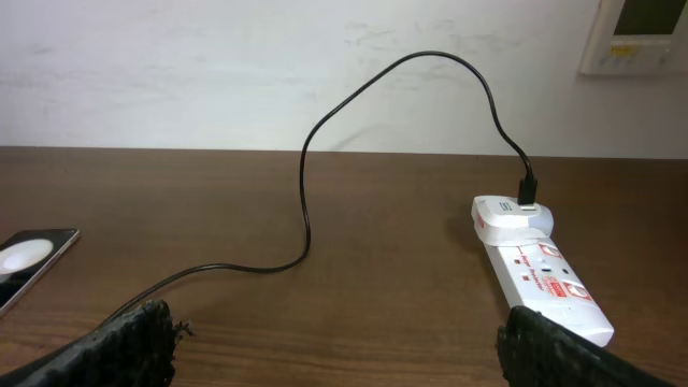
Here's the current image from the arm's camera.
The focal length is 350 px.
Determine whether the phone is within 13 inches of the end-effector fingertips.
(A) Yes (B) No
B

